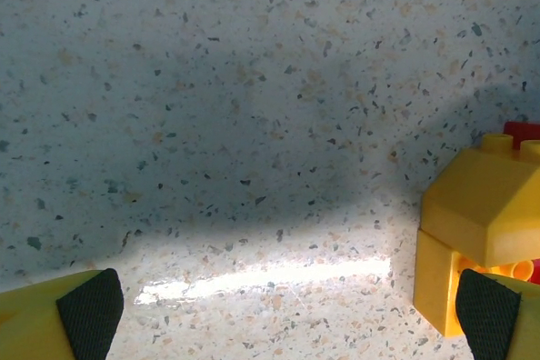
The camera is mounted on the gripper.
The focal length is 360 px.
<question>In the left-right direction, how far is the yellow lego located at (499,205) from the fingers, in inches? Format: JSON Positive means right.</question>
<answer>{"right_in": 2.3}</answer>
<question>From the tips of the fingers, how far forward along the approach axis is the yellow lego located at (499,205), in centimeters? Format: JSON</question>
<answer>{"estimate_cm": 1.7}</answer>
